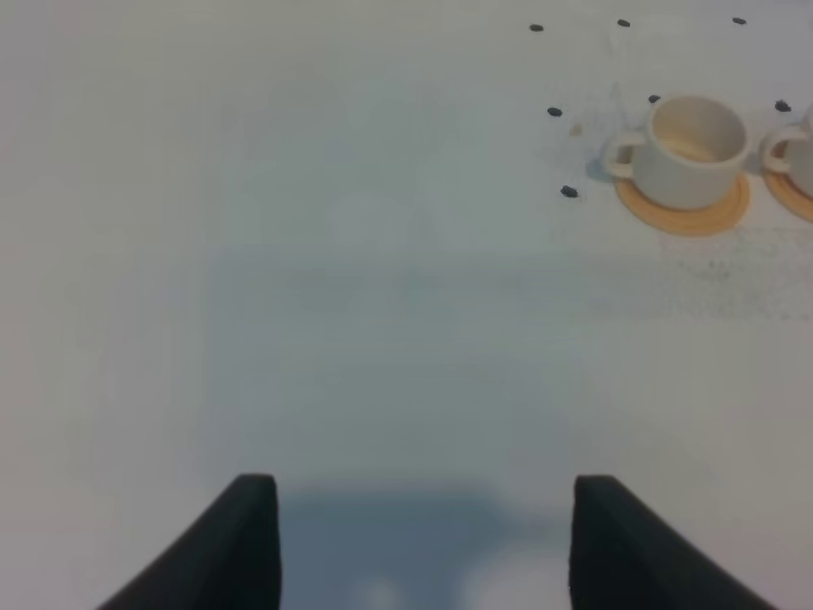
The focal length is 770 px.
[request] what depth is the white cup @ (690, 149) at
Measure in millimeters. Reply in plain English.
[reply] Measured from the camera, the white cup @ (690, 149) is 409mm away.
[request] Can you estimate how wide the white cup @ (690, 149) actually is? Measure in millimeters. Reply in plain English.
[reply] The white cup @ (690, 149) measures 51mm across.
